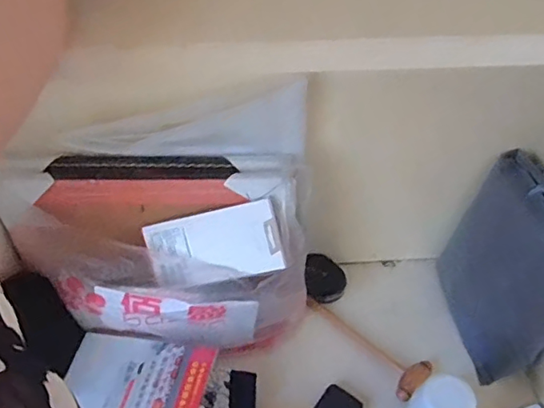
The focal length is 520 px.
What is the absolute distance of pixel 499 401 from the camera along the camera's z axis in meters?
0.757

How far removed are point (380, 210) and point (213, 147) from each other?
36.3 centimetres

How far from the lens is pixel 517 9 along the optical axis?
1.901 feet

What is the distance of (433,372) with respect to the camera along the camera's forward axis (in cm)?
74.8

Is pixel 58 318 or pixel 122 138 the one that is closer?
pixel 122 138

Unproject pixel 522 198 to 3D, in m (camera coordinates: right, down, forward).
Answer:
(0.331, -0.008, 0.690)

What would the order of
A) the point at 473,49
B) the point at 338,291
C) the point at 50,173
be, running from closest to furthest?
1. the point at 473,49
2. the point at 50,173
3. the point at 338,291

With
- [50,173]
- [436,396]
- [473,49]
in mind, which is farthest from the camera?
[50,173]

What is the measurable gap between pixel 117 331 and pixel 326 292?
12.90 inches

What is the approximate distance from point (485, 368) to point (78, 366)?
59.0cm

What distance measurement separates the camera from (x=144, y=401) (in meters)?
0.674

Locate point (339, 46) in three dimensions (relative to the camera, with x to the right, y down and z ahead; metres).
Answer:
(0.031, -0.073, 0.244)

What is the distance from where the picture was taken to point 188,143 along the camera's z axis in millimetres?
644

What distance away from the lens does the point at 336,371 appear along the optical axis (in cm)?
75.5

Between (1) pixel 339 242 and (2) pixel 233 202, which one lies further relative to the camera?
(1) pixel 339 242

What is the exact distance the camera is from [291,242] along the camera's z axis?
2.191ft

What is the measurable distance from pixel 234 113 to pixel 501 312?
46.9 centimetres

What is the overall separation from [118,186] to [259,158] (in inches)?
7.31

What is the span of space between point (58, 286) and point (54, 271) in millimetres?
26

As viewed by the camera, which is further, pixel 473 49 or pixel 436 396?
pixel 436 396

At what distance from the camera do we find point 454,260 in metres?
0.796

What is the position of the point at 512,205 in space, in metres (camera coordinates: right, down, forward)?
(0.317, 0.002, 0.690)

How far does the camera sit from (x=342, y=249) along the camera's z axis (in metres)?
0.910
